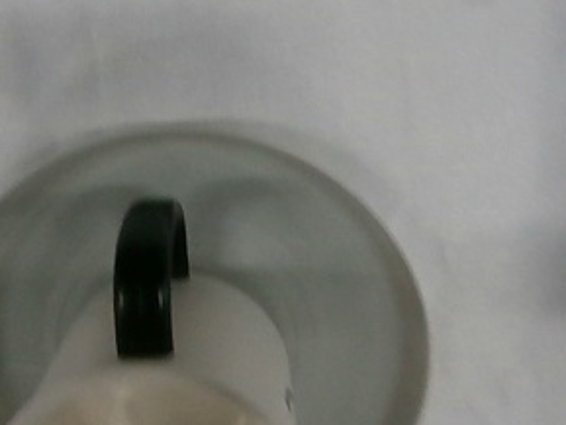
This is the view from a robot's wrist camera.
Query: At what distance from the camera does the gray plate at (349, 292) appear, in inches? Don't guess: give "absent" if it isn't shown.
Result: 10.5
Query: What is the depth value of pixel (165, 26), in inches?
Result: 9.6
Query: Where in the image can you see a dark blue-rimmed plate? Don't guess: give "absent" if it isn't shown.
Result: absent
